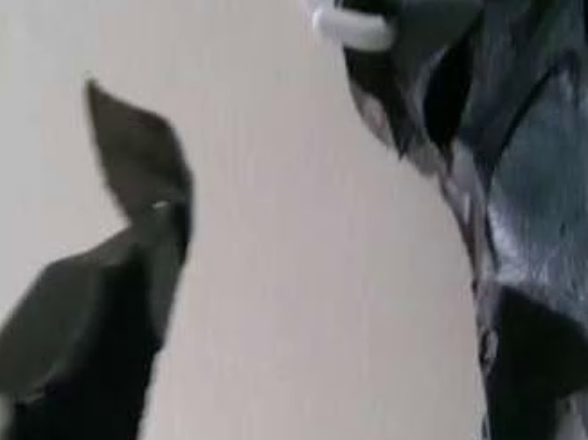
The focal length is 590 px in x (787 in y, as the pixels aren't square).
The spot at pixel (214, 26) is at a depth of 0.240 m.
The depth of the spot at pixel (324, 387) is 0.336 m.
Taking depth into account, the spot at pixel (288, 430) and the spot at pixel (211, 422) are 0.084 m apart.
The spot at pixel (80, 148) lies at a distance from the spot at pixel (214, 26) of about 0.137 m.
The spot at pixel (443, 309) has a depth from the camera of 0.252 m.
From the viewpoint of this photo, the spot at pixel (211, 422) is 0.443 m away.
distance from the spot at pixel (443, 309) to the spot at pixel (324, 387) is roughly 0.105 m
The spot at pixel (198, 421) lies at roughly 0.455 m from the camera.
